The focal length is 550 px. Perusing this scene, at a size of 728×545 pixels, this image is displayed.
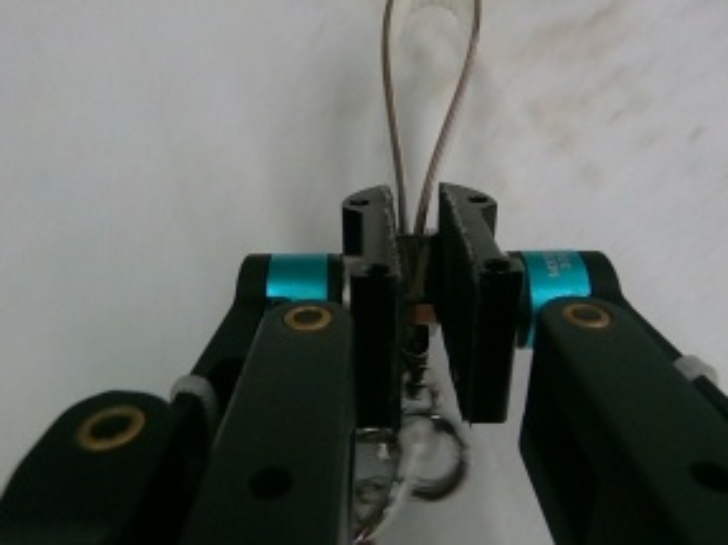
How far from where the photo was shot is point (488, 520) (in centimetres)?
10.5

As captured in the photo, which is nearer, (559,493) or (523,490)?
(559,493)

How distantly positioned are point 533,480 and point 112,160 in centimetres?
12.1

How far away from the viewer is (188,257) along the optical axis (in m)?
0.128

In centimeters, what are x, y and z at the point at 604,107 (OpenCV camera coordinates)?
(6.5, -4.4, 14.6)

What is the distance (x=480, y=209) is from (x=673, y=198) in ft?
0.207

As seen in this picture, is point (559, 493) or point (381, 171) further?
point (381, 171)

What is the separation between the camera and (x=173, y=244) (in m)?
0.129

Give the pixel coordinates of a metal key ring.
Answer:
(429, 457)

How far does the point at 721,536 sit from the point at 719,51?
0.157 m

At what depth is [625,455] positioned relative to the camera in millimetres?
53

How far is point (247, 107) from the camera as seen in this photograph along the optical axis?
0.479 ft

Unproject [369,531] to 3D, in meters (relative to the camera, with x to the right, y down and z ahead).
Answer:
(0.001, 0.046, 0.098)

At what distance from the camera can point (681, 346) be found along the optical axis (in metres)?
0.119

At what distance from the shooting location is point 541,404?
0.248ft

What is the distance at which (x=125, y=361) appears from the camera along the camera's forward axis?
118 mm

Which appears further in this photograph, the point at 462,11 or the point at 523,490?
the point at 462,11

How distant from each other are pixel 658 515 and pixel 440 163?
0.103 m
